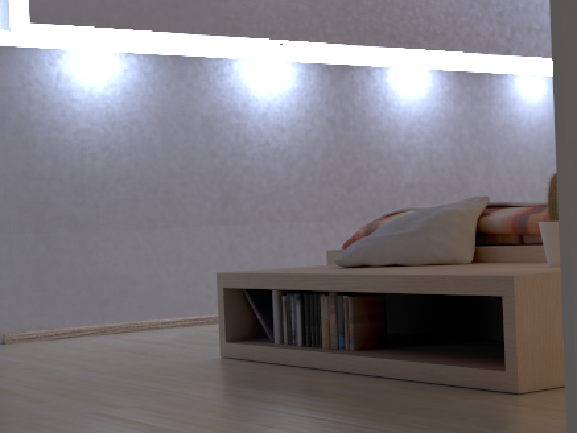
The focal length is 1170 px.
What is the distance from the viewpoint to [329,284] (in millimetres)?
3629

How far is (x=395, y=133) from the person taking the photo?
642cm

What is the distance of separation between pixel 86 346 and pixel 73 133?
105cm

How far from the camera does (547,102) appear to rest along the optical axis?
709 cm

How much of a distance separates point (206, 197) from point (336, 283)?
2.23 m

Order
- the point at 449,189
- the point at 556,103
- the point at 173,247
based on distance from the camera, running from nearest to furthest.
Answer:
the point at 556,103
the point at 173,247
the point at 449,189

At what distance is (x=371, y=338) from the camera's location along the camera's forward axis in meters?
3.71

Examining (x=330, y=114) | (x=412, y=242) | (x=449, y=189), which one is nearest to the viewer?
(x=412, y=242)

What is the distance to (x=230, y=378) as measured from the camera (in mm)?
3590

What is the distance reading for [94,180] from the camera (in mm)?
5417

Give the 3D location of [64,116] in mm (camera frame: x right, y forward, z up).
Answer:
(-1015, 5347, 450)

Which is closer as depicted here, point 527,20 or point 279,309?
point 279,309

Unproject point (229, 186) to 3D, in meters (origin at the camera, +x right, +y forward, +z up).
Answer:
(-0.29, 5.81, 0.15)

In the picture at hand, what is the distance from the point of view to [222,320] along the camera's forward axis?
4176 mm

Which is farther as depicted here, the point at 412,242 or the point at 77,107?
the point at 77,107

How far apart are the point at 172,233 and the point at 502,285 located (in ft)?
9.38

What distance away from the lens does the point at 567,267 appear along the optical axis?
107 centimetres

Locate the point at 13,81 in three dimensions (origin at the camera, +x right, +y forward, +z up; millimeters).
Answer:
(-1211, 5224, 596)

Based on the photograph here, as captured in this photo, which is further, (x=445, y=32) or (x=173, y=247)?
(x=445, y=32)

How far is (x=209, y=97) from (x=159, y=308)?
1.06 m

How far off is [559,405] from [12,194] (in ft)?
10.2

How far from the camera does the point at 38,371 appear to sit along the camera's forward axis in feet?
13.2

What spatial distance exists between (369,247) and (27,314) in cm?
190
